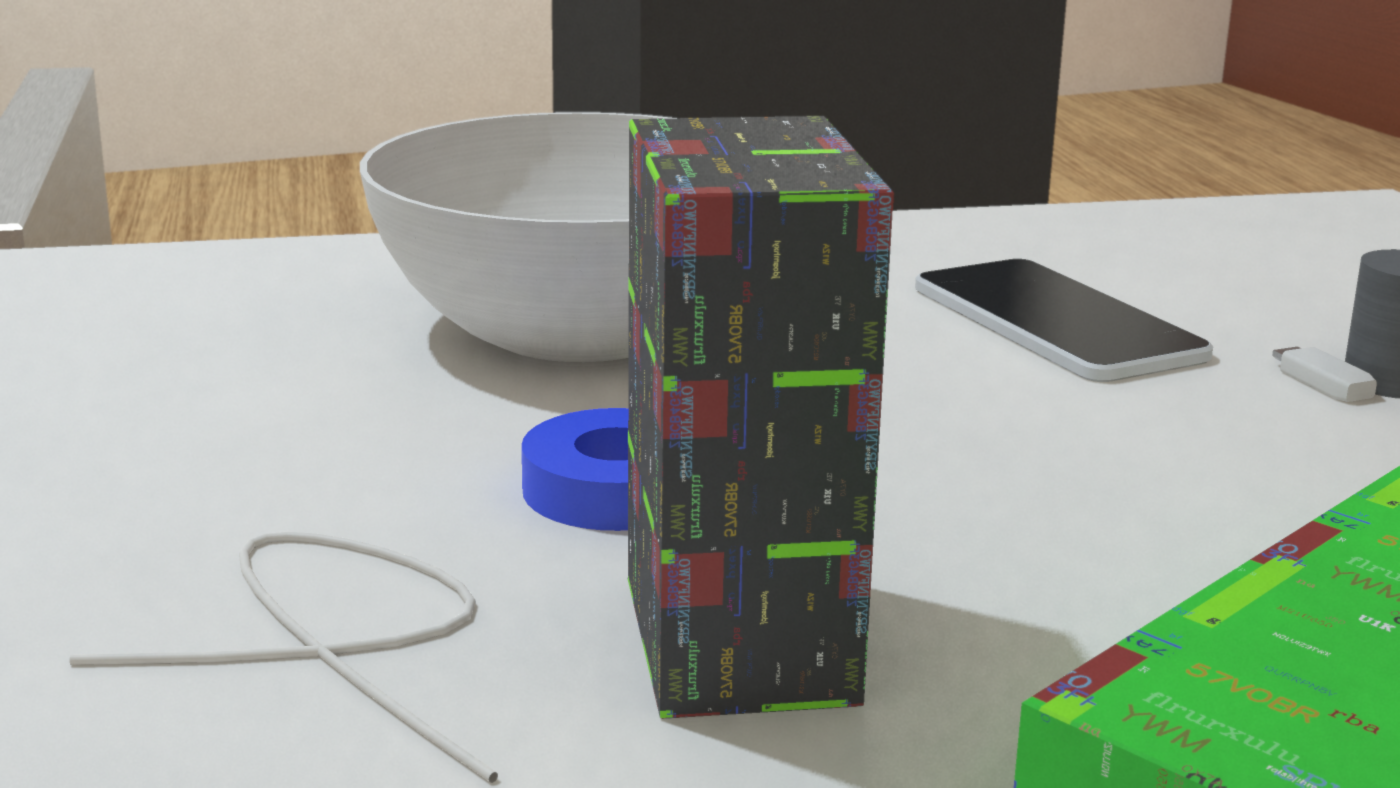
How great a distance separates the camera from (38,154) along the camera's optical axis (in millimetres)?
2189

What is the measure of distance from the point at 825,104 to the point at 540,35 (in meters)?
2.366

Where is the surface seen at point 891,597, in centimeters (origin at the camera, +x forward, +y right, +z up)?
(61.6, 6.5, -6.9)

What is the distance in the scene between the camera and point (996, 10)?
1.806 meters

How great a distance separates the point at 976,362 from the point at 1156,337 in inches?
3.38

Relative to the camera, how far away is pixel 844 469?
0.519 metres

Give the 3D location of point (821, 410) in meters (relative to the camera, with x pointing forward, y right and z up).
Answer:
(0.512, 0.034, -0.005)

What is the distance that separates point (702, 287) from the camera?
19.41 inches

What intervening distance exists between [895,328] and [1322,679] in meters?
0.425

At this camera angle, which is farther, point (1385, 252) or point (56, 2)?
point (56, 2)

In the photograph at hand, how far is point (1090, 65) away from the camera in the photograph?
183.71 inches

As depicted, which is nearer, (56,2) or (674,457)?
(674,457)

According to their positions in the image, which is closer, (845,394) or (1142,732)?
(1142,732)

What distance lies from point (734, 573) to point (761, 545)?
0.011 meters

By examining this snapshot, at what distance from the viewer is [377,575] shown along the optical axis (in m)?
0.624

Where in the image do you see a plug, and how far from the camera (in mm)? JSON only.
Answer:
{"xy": [1326, 373], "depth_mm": 795}

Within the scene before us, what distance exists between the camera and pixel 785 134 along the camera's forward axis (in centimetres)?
54.8

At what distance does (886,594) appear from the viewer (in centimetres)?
61.8
